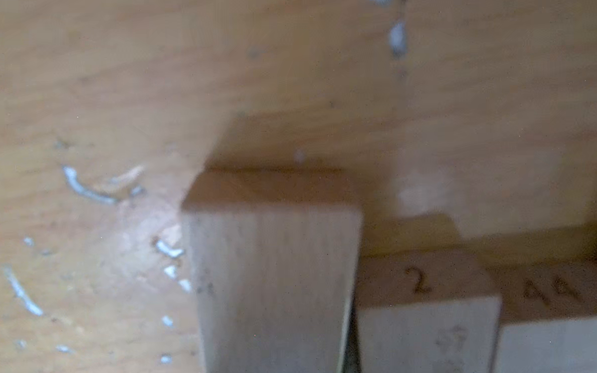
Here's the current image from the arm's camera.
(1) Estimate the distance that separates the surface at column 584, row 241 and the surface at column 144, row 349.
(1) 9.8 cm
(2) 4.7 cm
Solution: 1
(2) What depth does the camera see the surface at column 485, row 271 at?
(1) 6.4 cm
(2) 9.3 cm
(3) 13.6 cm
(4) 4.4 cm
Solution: 1
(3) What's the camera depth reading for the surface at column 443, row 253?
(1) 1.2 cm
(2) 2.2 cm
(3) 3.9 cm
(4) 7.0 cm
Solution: 4
